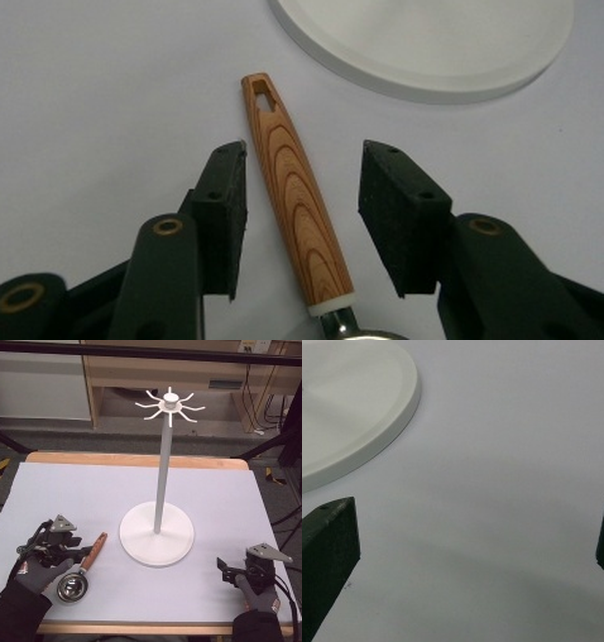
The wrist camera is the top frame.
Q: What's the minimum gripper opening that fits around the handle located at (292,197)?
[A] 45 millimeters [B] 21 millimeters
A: [B] 21 millimeters
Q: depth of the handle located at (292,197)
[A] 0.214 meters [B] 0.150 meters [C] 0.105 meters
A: [B] 0.150 meters
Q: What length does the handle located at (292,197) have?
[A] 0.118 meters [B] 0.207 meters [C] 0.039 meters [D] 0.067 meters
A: [A] 0.118 meters
